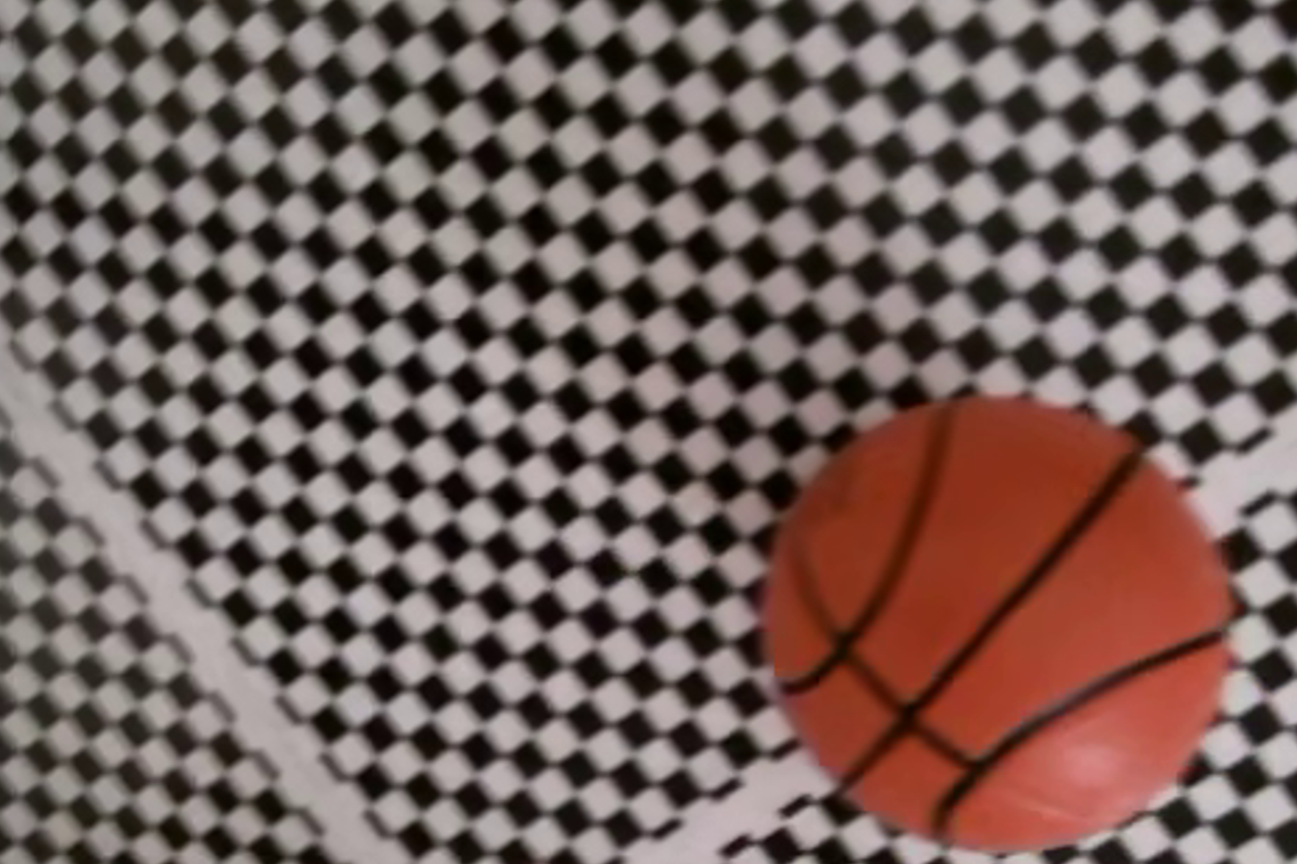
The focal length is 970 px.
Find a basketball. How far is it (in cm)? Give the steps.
Position in the image: (999, 594)
Opposite edges: (887, 425), (1110, 826)
Size in the image = √((1110 - 887)² + (826 - 425)²) = 459 px
Actual size ≈ 5.9 cm
Depth = focal length · actual size / size in the image = 970 · 5.9 / 459 = 12.5 cm
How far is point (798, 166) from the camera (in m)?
0.161
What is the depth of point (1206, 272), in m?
0.161
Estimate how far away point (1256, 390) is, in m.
0.164
